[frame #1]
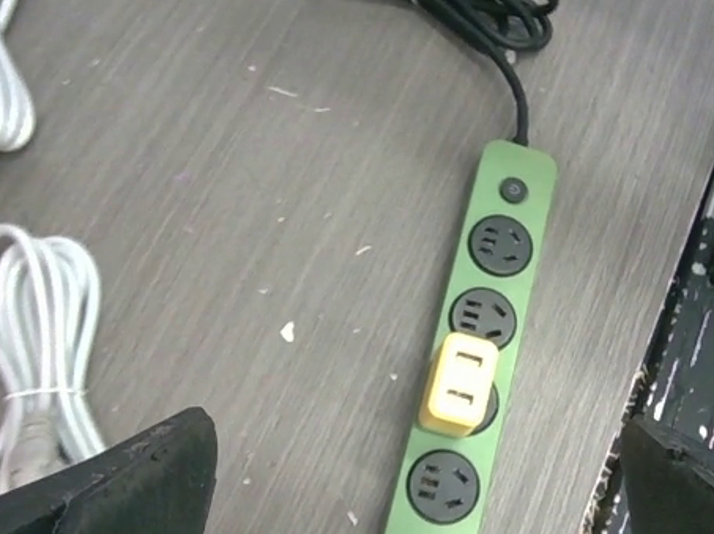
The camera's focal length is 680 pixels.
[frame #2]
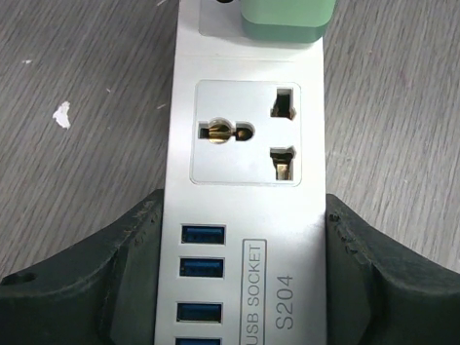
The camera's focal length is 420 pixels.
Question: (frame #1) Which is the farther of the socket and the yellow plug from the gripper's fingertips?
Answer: The socket.

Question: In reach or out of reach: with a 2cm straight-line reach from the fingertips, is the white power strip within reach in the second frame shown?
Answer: No.

